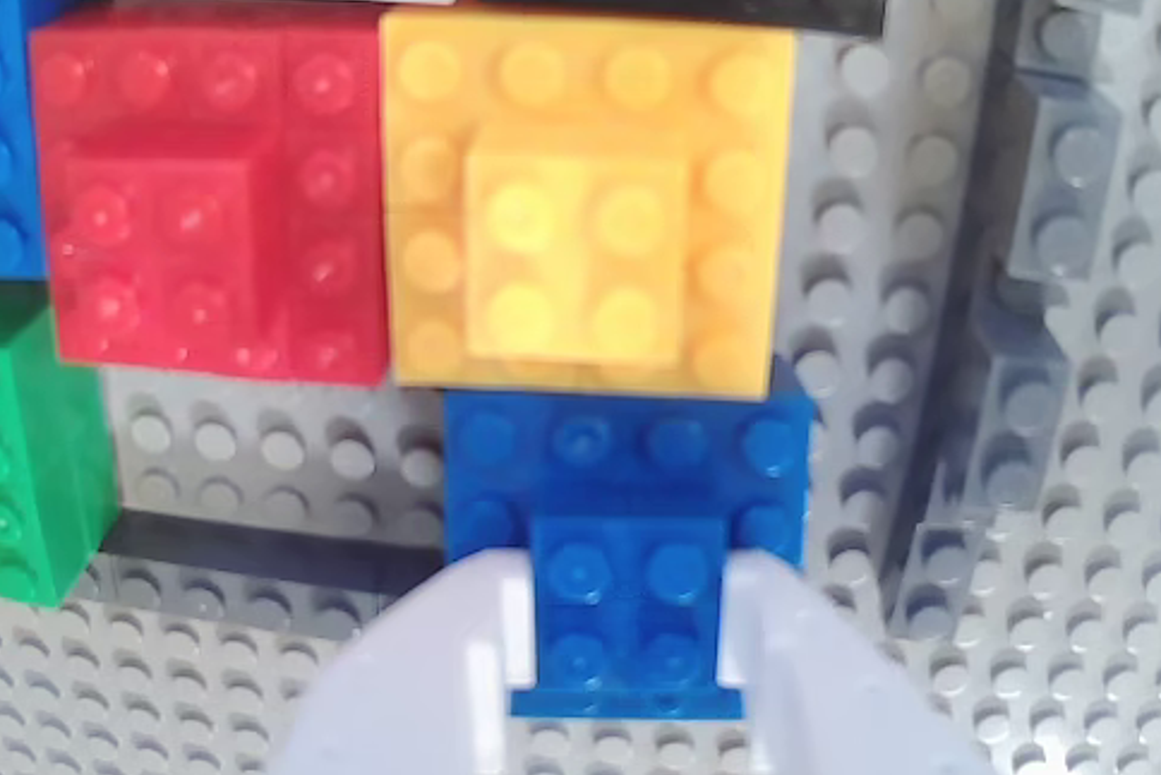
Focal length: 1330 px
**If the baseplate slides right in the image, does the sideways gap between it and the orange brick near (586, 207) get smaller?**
no

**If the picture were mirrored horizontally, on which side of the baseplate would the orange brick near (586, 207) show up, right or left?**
right

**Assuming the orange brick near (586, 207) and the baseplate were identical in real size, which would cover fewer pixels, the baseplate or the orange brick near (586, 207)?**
the baseplate

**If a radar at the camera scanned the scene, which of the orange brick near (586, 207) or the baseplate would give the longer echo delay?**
the baseplate

